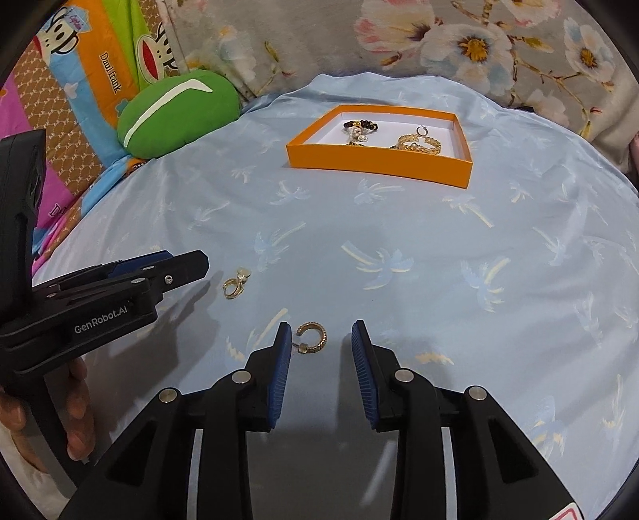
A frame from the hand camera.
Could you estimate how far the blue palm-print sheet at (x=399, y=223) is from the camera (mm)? 190
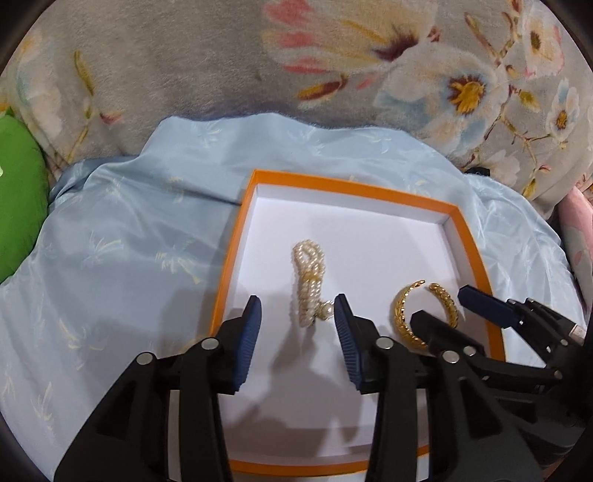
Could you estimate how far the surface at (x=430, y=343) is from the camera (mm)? 102
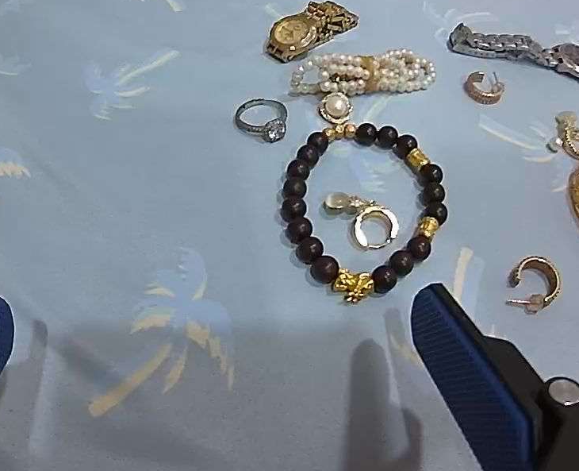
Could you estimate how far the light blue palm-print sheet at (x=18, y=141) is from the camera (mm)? 177
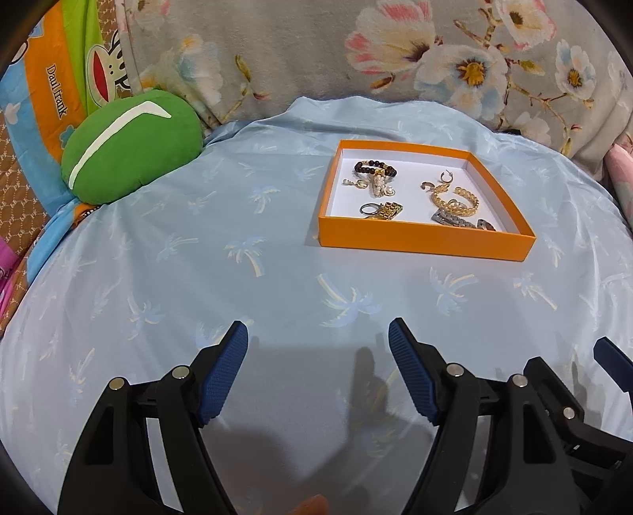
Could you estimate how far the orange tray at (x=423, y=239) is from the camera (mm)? 184
